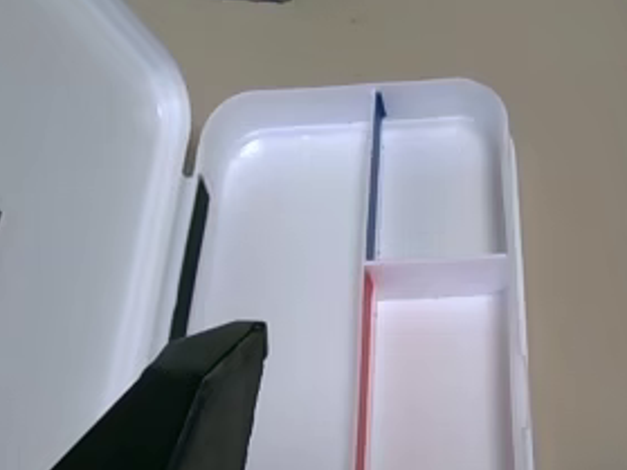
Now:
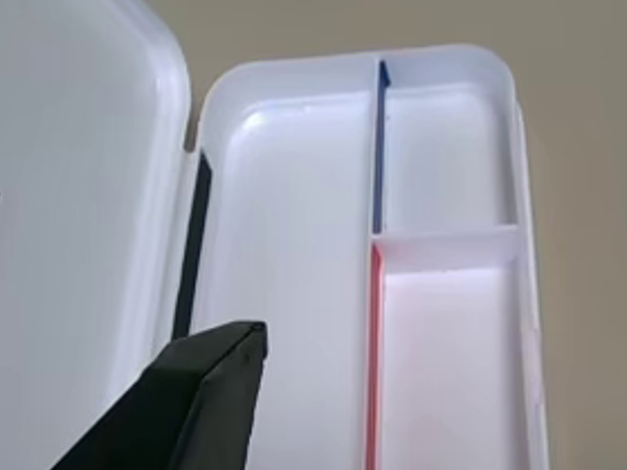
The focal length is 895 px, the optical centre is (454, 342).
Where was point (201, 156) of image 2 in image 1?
[199, 181]
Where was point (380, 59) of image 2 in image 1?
[377, 91]
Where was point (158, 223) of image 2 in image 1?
[155, 246]
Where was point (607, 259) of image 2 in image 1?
[595, 289]
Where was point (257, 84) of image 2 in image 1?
[255, 112]
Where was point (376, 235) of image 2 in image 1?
[369, 261]
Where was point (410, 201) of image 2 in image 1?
[403, 228]
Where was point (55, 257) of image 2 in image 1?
[54, 276]
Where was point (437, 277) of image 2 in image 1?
[428, 303]
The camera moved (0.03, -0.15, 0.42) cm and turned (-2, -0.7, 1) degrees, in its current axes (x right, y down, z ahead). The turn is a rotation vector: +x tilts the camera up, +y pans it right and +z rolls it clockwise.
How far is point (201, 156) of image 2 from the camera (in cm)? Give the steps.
In image 1: (199, 181)
Lens distortion: small
With the camera's turn undone = (199, 181) rotated by (2, 0.7, -1) degrees = (206, 154)
Shift in x = 206 - 201 = 5 px, too small to triangulate
Depth ~ 23.6 cm
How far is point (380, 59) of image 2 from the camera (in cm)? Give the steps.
In image 1: (377, 91)
Lens distortion: small
With the camera's turn undone = (377, 91) rotated by (2, 0.7, -1) degrees = (383, 59)
Shift in x = 383 - 380 = 3 px, too small to triangulate
Depth ~ 24.3 cm
